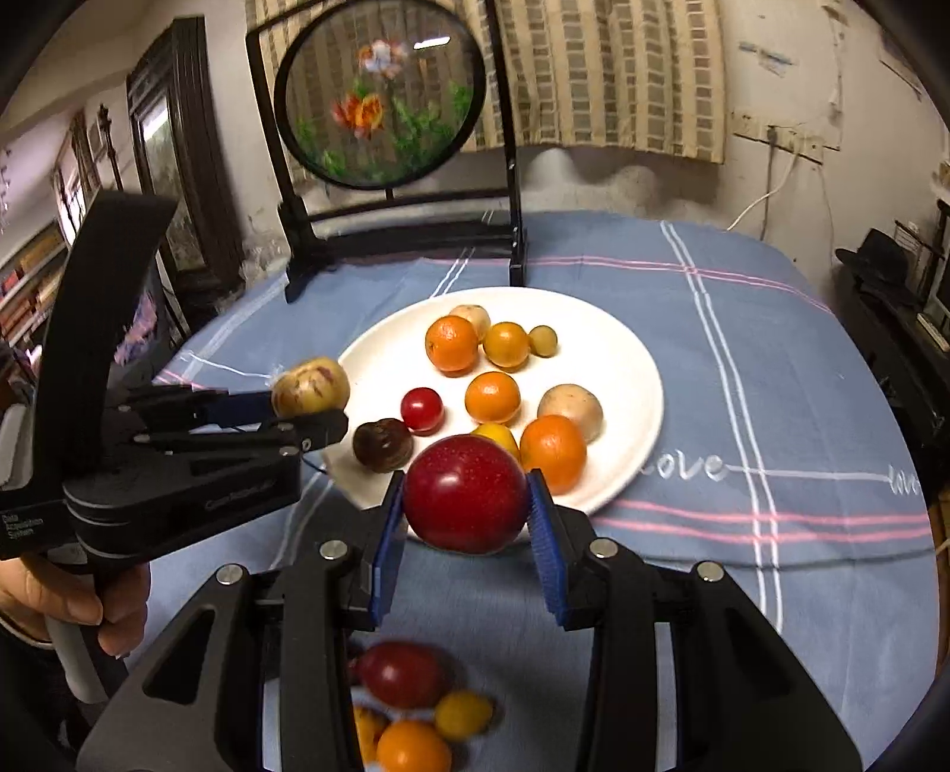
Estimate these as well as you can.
Consider two claims. First: the cherry tomato at (422,408) is farther from the lens than the dark red plum. Second: the dark red plum is farther from the lens than the cherry tomato at (422,408). Which one is correct, the first claim or the second claim?
the first claim
First claim: the cherry tomato at (422,408) is nearer the camera than the dark red plum. Second claim: the dark red plum is nearer the camera than the cherry tomato at (422,408). Which is true, the second claim or the first claim?
the second claim
